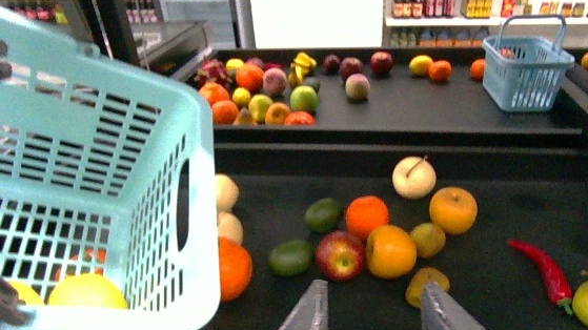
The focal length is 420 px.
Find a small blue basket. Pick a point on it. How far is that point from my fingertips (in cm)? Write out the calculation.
Where the fingertips would meet: pixel (369, 296), depth ≈ 10.0 cm
Small blue basket: pixel (523, 71), depth ≈ 115.3 cm
Ahead = object depth - fingertip depth = 115.3 - 10.0 = 105.3 cm
Right of the fingertips ≈ 50.8 cm
Down from the fingertips ≈ -38.5 cm
Total distance = sqrt(ahead^2 + right^2 + down^2) = sqrt(105.3^2 + 50.8^2 + (-38.5)^2) = 123.1 cm
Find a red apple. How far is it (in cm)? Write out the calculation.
Position in the image: (339, 255)
Edges: (340, 230), (340, 281)
Size in pixels = 281 - 230 = 51 px
Real size ≈ 8.2 cm
Distance = focal length * real size / size in pixels = 420 * 8.2 / 51 = 67.5 cm
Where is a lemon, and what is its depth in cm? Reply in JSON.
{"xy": [84, 289], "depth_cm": 40.1}
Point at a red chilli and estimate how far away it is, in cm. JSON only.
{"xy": [543, 269], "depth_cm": 67.4}
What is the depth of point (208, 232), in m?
0.36
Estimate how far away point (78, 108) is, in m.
0.45
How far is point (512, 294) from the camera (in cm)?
66.2
